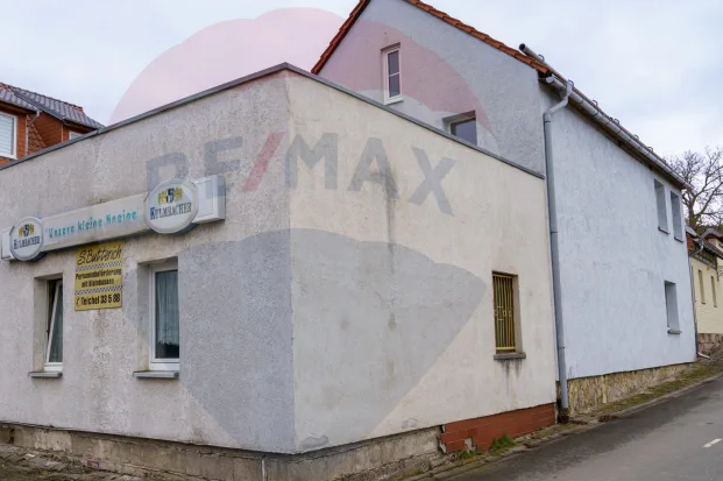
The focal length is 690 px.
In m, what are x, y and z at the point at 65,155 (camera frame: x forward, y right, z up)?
(9.06, -3.98, 1.15)

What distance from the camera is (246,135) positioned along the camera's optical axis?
23.1ft

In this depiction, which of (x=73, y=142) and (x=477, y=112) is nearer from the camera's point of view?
(x=73, y=142)

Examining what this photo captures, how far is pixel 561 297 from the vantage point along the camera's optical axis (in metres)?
12.1

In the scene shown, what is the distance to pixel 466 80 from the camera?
13407 mm

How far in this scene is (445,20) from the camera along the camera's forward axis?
13800 millimetres

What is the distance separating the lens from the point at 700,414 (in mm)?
12761

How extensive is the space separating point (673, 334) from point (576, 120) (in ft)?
26.1

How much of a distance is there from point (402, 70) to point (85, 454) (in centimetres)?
975

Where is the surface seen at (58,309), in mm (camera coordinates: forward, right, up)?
(9257, -4209, -951)

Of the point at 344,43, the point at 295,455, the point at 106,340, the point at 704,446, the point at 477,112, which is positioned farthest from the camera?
the point at 344,43

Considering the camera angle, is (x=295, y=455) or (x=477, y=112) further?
(x=477, y=112)

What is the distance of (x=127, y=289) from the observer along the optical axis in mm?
8013

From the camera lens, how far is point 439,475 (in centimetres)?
813

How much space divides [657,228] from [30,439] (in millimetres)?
15824

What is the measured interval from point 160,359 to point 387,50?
371 inches

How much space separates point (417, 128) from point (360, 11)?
24.5 feet

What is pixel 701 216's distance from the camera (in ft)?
135

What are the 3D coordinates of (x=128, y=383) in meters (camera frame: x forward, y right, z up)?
(7.81, -2.72, -1.67)

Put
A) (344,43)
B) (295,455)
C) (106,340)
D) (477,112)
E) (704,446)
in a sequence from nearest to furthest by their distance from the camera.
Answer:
(295,455)
(106,340)
(704,446)
(477,112)
(344,43)

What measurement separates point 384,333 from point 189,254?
233cm

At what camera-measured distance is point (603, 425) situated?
11.9 m

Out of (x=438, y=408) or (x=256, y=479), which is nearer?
(x=256, y=479)
